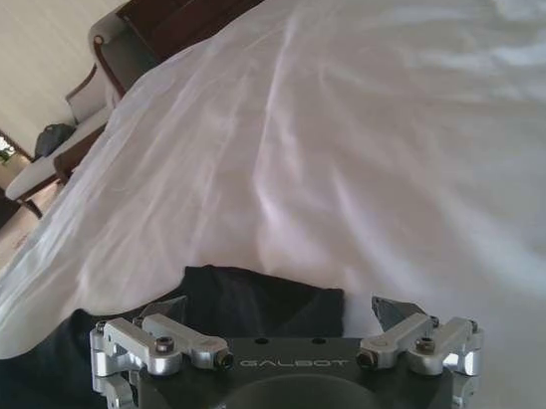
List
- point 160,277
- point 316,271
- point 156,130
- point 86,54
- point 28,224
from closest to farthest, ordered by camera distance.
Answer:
point 316,271
point 160,277
point 156,130
point 86,54
point 28,224

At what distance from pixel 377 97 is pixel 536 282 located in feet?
0.828

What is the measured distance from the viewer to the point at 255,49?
802 millimetres

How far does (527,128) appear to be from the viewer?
0.275 meters

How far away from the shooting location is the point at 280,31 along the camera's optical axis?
81.1 centimetres

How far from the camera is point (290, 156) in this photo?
40.7cm

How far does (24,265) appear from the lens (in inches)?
27.75

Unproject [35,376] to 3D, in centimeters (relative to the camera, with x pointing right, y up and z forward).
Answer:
(-24.5, -17.8, 38.7)

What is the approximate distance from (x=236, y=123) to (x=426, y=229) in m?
0.359

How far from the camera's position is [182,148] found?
625 mm

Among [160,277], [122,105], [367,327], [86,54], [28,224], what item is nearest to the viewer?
[367,327]

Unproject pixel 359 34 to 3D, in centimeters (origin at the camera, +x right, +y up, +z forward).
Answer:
(11.5, 22.7, 52.7)

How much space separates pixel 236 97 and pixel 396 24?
0.267 meters

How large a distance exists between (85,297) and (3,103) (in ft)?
13.465

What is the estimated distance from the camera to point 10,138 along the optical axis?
3895 millimetres

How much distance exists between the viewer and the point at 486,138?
28.9 centimetres

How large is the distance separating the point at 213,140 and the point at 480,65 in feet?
1.136

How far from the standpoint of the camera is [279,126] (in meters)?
0.463

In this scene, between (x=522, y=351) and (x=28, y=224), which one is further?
(x=28, y=224)

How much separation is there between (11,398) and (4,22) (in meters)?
3.814

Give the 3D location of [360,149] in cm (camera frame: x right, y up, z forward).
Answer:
(7.9, 5.0, 35.9)

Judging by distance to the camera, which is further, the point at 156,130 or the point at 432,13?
the point at 156,130

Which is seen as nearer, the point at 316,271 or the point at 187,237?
the point at 316,271
